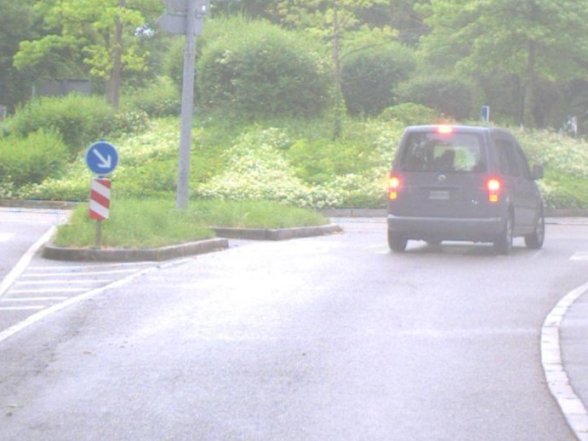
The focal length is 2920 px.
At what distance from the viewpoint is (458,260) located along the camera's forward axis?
40.2 meters

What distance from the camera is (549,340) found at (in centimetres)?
2529

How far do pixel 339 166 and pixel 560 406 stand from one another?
40411 mm

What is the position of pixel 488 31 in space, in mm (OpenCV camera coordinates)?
(4648, -4493, 70103)

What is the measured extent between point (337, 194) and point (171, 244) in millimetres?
19448

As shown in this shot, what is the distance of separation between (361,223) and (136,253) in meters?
11.7

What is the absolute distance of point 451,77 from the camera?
67262 millimetres

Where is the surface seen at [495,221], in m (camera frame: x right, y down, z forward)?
(2.82, 0.02, 40.83)

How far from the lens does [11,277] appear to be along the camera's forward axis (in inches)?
1318

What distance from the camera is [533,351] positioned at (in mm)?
24082

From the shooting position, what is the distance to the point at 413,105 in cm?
6692

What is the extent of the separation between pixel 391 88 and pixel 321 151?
319 inches

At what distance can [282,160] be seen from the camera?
193ft

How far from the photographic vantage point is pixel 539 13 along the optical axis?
64.5 m

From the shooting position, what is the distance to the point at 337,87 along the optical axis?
207ft

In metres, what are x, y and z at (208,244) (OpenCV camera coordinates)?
(-1.08, 0.31, 36.87)
